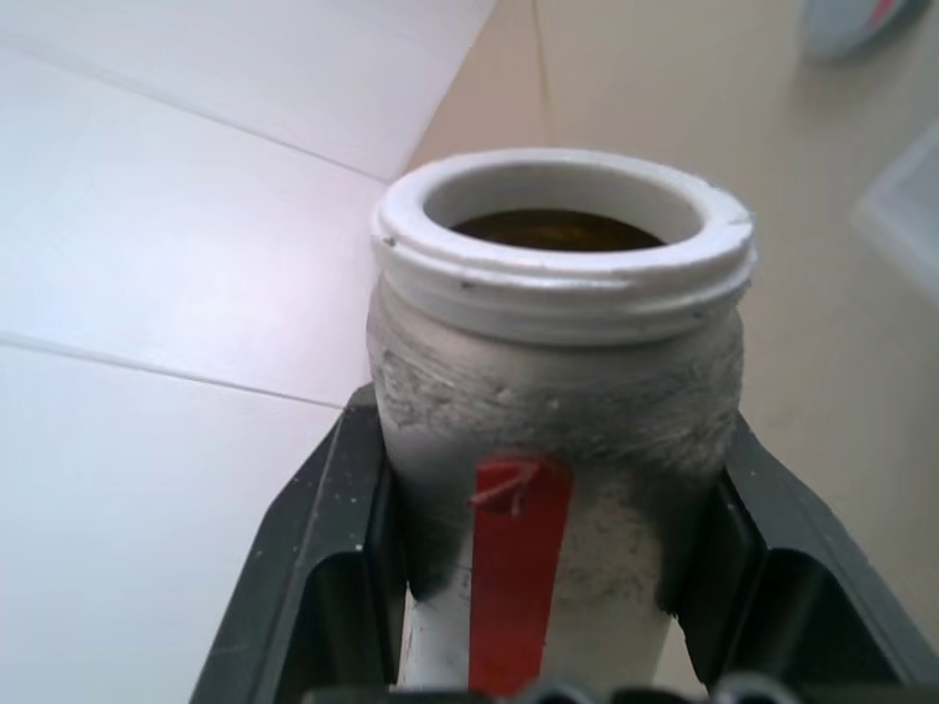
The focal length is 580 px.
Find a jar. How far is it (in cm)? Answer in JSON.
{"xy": [559, 387], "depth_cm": 5.5}
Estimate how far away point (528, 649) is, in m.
0.072
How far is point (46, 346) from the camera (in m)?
0.599
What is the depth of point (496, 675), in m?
0.075
